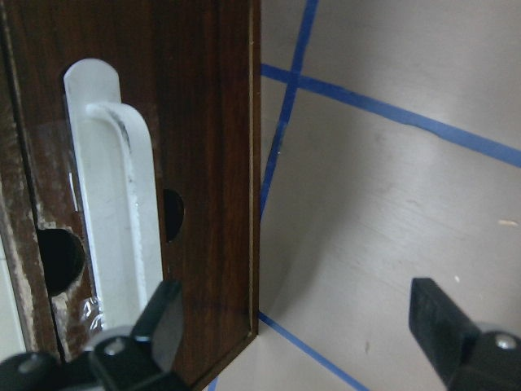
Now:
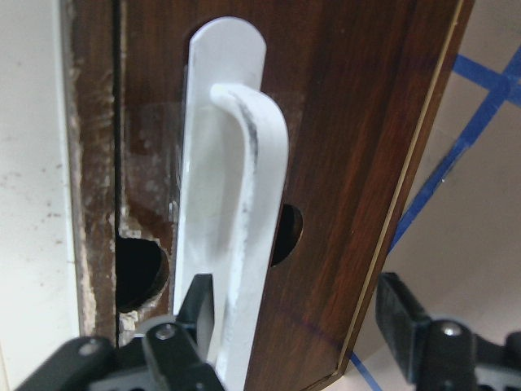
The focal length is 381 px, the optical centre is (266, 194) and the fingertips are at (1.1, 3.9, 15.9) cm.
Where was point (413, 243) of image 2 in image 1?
[275, 205]
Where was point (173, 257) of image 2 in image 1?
[85, 241]
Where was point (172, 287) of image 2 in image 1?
[90, 266]
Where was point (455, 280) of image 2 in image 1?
[309, 223]
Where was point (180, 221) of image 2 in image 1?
[85, 210]
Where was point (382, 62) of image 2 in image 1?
[207, 75]
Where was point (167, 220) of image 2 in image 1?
[74, 210]
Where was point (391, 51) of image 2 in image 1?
[211, 67]
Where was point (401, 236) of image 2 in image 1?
[265, 203]
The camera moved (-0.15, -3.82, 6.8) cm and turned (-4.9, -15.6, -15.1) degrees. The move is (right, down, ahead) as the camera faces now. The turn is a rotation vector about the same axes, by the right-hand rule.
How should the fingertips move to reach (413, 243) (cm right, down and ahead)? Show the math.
Same point in image 1: (275, 205)
Lens distortion: small
Corrected for the turn = (275, 205) rotated by (4.9, 15.6, 15.1) degrees = (382, 188)
Parallax in y = 188 - 243 = -55 px
Pixels from centre = 188 - 194 = -6 px
Depth = (focal length · move down - pixels from centre · move ahead) / parallax = (381 · (-3.82) - (-6) · 6.8) / (-55) = (-1455.42 - (-40.8)) / (-55) = -1414.62 / (-55) = 25.7 cm
Right of the camera = (x - centre x) · depth / focal length = (413 - 266) · 25.7 / 381 = 9.9 cm
Down from the camera = (y - centre y) · depth / focal length = (243 - 194) · 25.7 / 381 = 3.3 cm
From the fingertips = (right, down, depth) - fingertips = (9.9, 3.3, 25.7) - (1.1, 3.9, 15.9) = (8.8, -0.6, 9.8) cm
Would the fingertips close on that exact spot? no
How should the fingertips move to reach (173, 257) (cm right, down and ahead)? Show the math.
Same point in image 1: (85, 241)
Lens distortion: small
Corrected for the turn = (85, 241) rotated by (4.9, 15.6, 15.1) degrees = (198, 174)
Parallax in y = 174 - 257 = -83 px
Pixels from centre = 174 - 194 = -20 px
Depth = (focal length · move down - pixels from centre · move ahead) / parallax = (381 · (-3.82) - (-20) · 6.8) / (-83) = (-1455.42 - (-136)) / (-83) = -1319.42 / (-83) = 15.9 cm
Right of the camera = (x - centre x) · depth / focal length = (173 - 266) · 15.9 / 381 = -3.9 cm
Down from the camera = (y - centre y) · depth / focal length = (257 - 194) · 15.9 / 381 = 2.6 cm
From the fingertips = (right, down, depth) - fingertips = (-3.9, 2.6, 15.9) - (1.1, 3.9, 15.9) = (-5.0, -1.3, 0.0) cm
Would the fingertips close on that exact spot? no
